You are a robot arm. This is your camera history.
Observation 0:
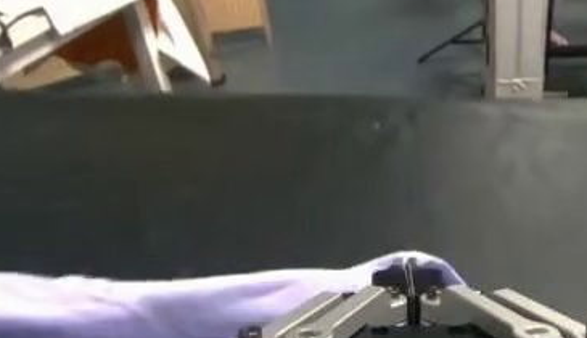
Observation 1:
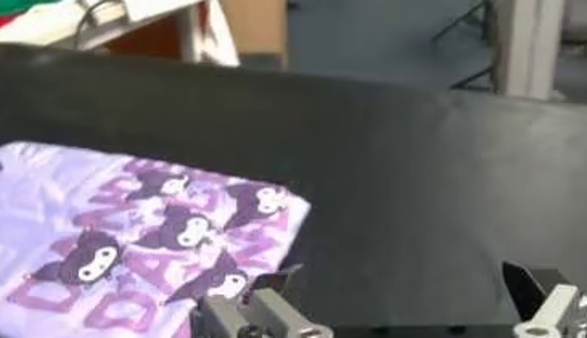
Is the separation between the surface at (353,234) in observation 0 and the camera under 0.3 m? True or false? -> false
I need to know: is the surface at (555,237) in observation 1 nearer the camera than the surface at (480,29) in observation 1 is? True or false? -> true
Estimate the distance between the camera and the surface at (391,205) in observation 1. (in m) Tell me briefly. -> Depth: 0.441 m.
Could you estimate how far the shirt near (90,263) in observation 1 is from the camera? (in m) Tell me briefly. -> I'd estimate 0.361 m.
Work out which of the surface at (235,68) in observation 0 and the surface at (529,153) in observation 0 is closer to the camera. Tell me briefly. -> Going with the surface at (529,153) in observation 0.
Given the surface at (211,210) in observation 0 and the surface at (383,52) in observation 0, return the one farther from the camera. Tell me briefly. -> Farther: the surface at (383,52) in observation 0
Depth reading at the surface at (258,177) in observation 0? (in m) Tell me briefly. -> 0.465 m, roughly.
